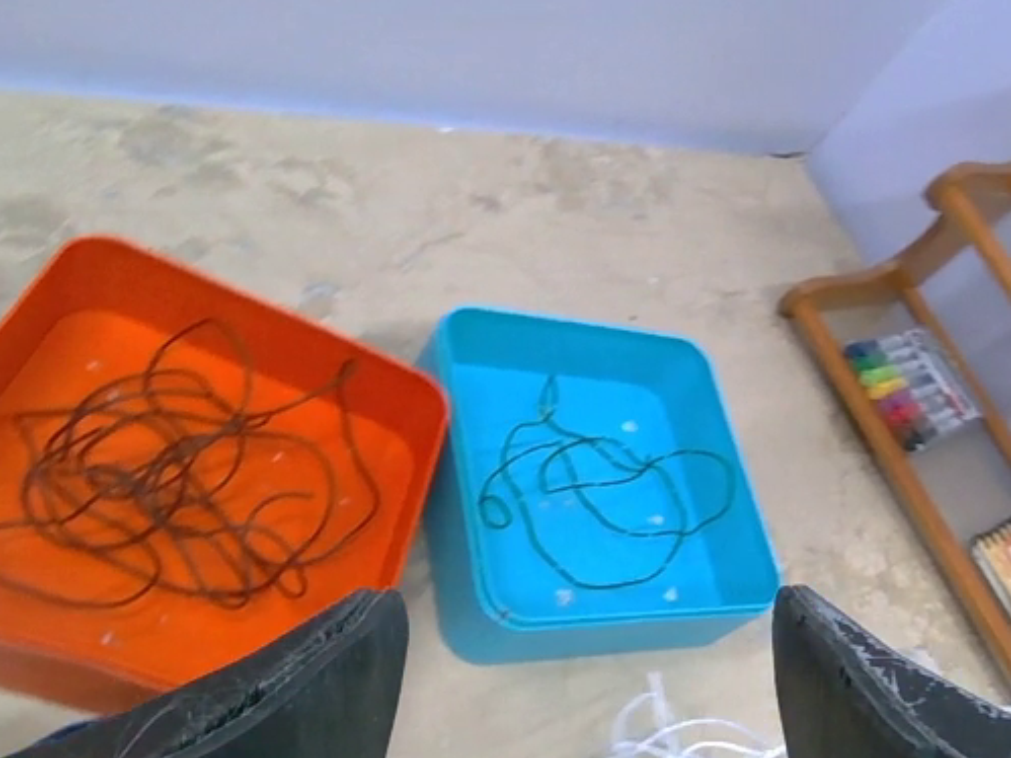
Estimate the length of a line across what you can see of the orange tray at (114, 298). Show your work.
True size ≈ 19.3 cm
Edge pixels: (53, 700), (230, 291)
Size in pixels = √((230 − 53)² + (700 − 291)²) = 446 px
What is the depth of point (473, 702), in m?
0.430
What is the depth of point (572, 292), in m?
0.616
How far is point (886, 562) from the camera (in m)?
0.648
